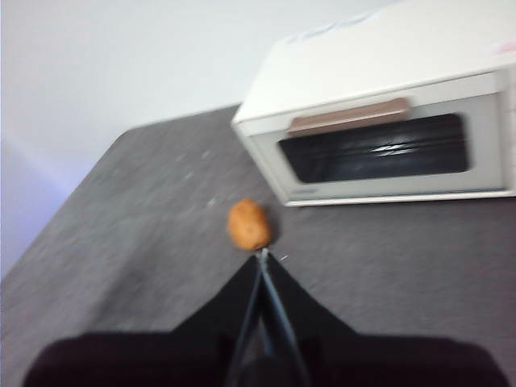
By how much, and which way, is the potato off to the side of the gripper?
2.4 centimetres left
fingertips to the potato, forward component along the tool axis only?
About 37.7 centimetres
